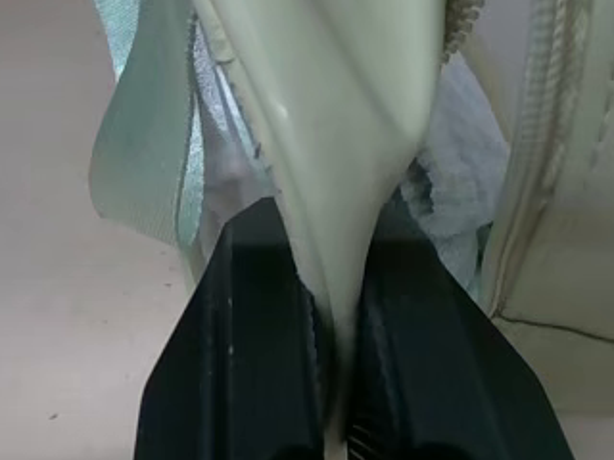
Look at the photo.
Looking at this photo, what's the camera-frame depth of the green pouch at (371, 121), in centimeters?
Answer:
around 7.2 cm
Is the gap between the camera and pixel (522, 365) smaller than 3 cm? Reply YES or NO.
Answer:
NO
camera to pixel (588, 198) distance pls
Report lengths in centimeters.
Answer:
around 8.4 cm
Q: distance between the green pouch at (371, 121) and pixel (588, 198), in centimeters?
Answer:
around 2.8 cm
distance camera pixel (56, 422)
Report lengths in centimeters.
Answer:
around 19.5 cm
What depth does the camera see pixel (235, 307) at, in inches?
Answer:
around 2.6 in
